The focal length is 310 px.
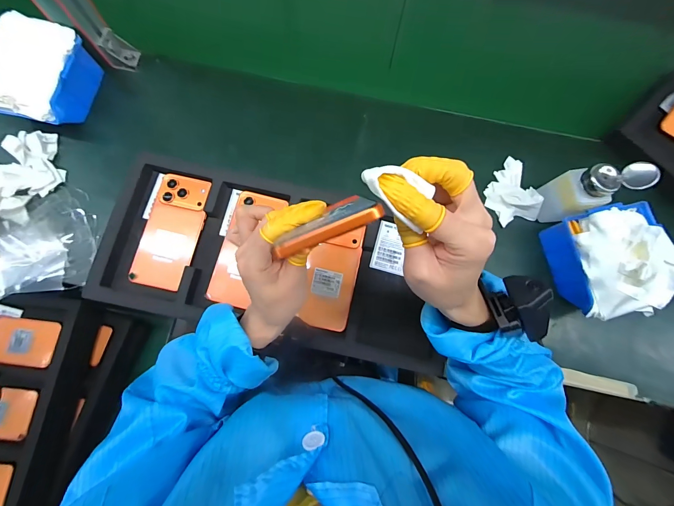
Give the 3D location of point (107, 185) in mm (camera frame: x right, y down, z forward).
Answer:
(-339, -99, 463)

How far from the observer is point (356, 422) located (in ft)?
0.968

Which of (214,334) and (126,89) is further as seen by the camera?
(126,89)

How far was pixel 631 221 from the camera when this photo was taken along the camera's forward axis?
0.403 meters

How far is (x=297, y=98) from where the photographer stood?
508mm

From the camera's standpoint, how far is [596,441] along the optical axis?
39.37 inches

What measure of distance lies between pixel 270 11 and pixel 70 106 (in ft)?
1.516

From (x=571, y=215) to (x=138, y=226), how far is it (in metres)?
0.594

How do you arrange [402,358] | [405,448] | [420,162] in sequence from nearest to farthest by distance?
[420,162], [405,448], [402,358]

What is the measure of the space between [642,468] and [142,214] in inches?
57.06

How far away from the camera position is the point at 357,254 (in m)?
0.444

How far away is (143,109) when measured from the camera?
0.504 m

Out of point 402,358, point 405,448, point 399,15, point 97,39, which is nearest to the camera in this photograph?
point 405,448

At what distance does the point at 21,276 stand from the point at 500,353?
598 millimetres

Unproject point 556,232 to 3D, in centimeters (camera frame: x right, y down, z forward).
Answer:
(30.4, -2.9, 43.3)

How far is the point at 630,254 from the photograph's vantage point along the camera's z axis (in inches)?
14.82

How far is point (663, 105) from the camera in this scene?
0.498 meters

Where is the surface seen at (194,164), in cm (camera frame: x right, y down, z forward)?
(-20.9, -13.1, 46.1)

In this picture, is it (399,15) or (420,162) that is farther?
(399,15)

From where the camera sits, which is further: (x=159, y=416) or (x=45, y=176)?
(x=45, y=176)

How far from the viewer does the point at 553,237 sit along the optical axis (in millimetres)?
441

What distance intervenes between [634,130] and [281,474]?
0.655 meters

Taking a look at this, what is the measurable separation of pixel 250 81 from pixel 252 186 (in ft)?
0.627
